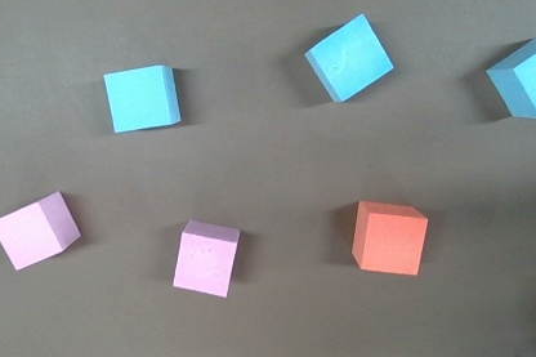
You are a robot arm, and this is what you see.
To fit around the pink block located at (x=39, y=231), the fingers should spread 3.2 inches.
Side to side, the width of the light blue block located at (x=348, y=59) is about 2.5 inches.
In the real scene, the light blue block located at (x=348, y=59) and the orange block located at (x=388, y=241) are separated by 7.4 inches, point to point.
